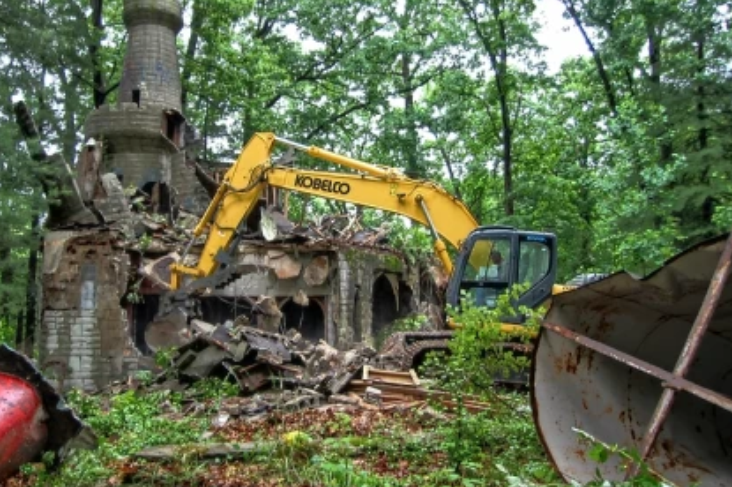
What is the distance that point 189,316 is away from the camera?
49.0ft

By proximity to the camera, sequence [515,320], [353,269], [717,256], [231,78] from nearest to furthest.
[717,256] → [515,320] → [353,269] → [231,78]

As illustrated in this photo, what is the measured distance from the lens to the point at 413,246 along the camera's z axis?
68.8 feet

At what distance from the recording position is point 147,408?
932cm

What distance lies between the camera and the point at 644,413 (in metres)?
5.71

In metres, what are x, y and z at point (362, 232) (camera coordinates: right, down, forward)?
(-0.13, -0.29, 18.69)

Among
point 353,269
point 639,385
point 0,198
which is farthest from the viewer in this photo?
point 353,269

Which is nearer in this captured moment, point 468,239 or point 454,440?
point 454,440

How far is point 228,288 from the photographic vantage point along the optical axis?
54.1 feet

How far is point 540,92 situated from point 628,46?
5286mm

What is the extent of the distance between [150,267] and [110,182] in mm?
3416

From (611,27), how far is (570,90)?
424 centimetres

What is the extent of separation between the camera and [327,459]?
242 inches

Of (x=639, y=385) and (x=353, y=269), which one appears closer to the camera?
(x=639, y=385)

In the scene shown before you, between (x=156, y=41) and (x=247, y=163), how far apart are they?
10.6 m

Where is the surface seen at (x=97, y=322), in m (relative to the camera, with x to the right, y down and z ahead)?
(-4.71, 1.38, 12.71)

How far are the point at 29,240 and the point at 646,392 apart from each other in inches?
498

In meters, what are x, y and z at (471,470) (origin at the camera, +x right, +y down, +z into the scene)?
(0.79, 1.74, 5.85)

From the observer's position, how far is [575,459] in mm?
5066

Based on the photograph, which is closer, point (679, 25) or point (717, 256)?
point (717, 256)

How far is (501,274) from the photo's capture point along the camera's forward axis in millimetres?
10840

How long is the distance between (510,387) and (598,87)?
65.4ft

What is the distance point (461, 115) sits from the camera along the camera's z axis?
1090 inches
